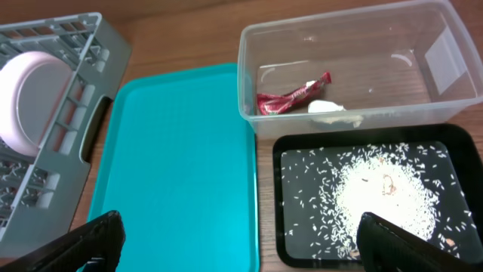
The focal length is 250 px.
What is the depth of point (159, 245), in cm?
39.7
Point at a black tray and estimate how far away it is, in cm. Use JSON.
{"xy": [445, 133], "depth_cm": 35.5}
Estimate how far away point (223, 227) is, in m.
0.39
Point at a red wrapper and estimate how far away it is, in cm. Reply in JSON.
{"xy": [274, 104], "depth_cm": 44.7}
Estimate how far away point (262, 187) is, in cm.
40.3
